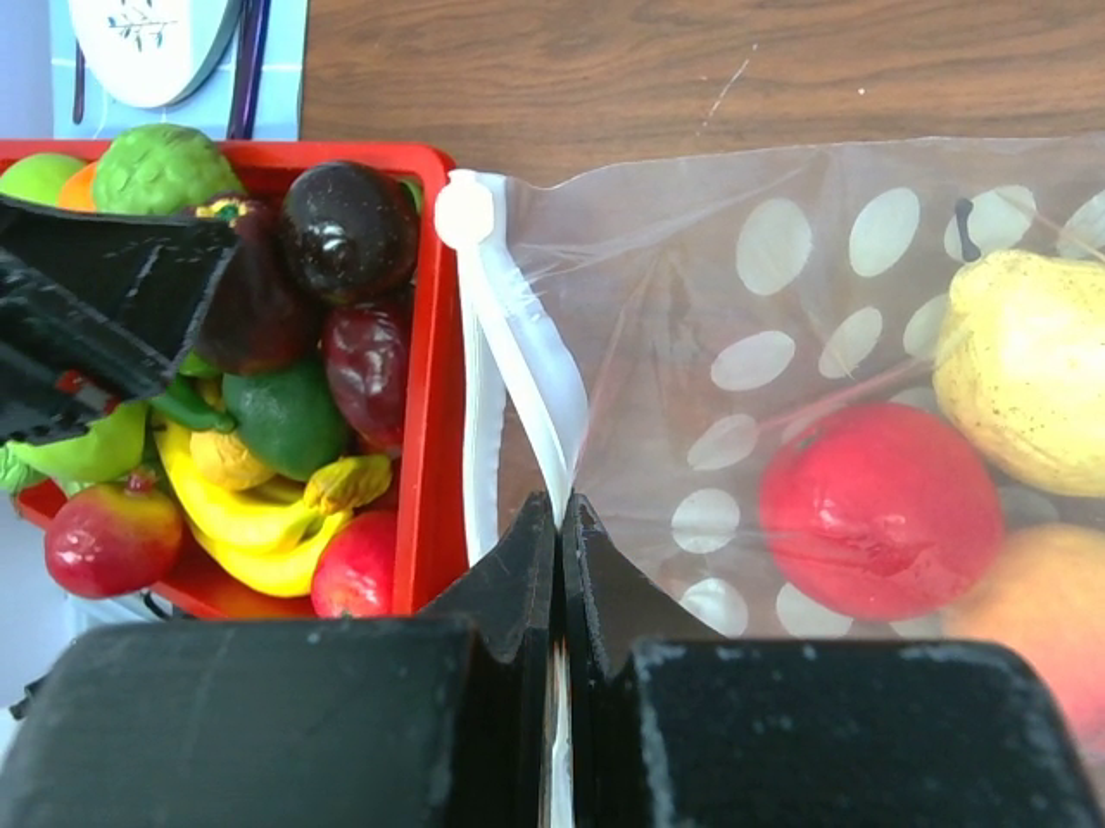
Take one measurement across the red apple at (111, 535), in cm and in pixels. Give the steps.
Physical span ≈ 7.1 cm
Opposite edges: (96, 485), (130, 592)
Span in pixels = sqrt((130 - 96)^2 + (592 - 485)^2) = 112 px
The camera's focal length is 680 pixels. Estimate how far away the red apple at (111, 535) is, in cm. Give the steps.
Depth = focal length * physical span / span in pixels = 680 * 7.1 / 112 = 43.1 cm
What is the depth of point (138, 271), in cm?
23.8
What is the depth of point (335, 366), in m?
0.340
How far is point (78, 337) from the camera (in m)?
0.209
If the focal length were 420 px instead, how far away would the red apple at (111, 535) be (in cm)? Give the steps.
Depth = focal length * physical span / span in pixels = 420 * 7.1 / 112 = 26.6 cm
